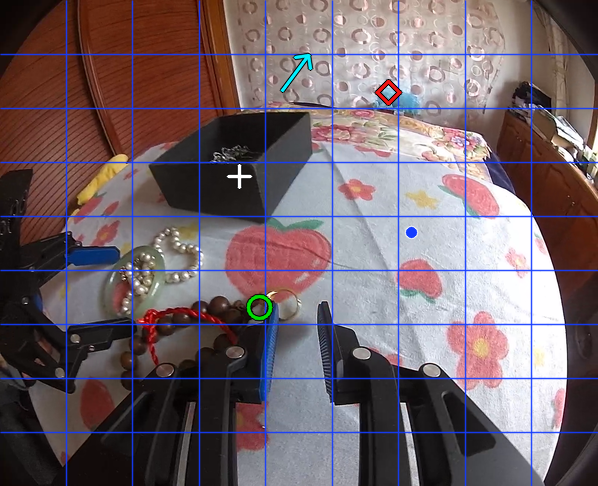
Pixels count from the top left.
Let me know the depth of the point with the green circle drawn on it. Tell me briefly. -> Around 5 inches.
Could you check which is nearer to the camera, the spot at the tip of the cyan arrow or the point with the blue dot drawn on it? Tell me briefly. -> Looks like the point with the blue dot drawn on it.
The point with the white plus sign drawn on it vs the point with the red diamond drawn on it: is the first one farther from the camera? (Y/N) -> N
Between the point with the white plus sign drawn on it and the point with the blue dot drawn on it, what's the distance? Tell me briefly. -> Roughly 6 inches.
